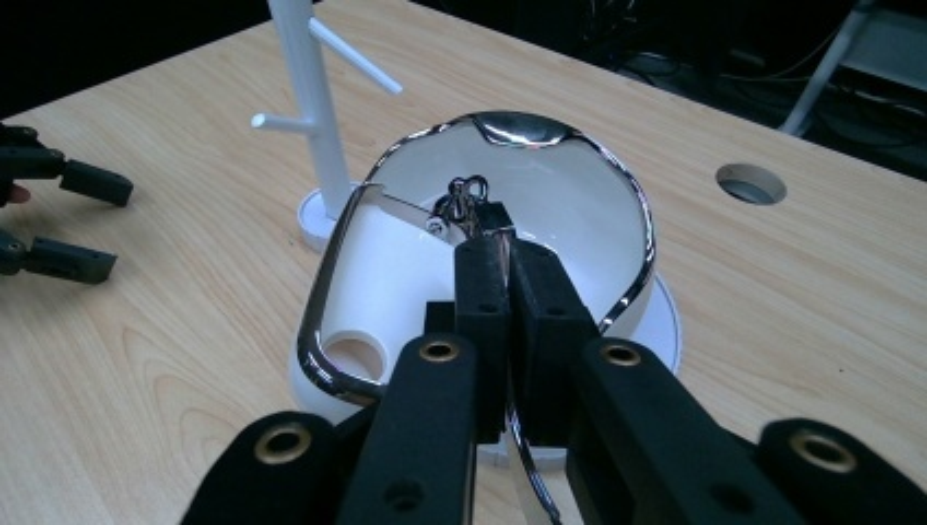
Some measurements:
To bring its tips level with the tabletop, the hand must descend 0.14 metres.
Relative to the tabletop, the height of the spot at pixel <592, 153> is 0.11 metres.
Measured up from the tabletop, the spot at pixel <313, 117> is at 0.09 metres.
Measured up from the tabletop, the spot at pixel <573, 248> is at 0.06 metres.
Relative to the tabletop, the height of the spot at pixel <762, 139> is 0.00 metres.
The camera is 0.23 metres above the tabletop.
